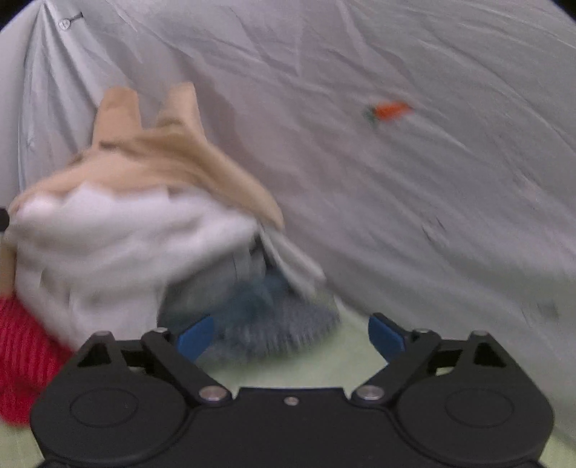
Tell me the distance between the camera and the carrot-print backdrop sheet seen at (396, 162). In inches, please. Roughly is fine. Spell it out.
thirteen inches
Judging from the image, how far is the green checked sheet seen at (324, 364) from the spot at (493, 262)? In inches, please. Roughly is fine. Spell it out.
ten inches
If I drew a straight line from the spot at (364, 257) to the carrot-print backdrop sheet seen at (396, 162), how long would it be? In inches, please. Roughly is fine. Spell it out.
six inches
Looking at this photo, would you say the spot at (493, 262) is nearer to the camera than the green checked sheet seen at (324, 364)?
yes
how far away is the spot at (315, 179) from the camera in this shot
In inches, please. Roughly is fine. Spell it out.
seventeen inches
